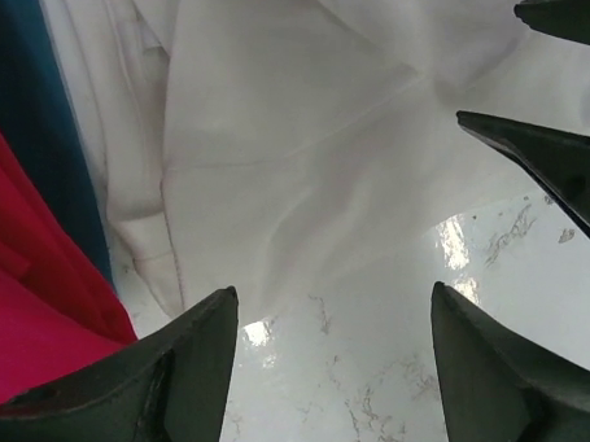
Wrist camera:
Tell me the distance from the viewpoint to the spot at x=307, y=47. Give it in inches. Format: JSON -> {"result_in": 9.3}
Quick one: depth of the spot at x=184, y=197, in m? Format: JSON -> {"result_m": 0.246}
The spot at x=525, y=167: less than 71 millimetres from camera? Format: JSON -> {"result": false}
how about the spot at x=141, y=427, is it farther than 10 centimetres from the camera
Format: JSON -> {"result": false}
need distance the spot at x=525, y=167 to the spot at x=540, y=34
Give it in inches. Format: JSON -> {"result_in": 5.1}
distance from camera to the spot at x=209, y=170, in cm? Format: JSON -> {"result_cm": 24.4}
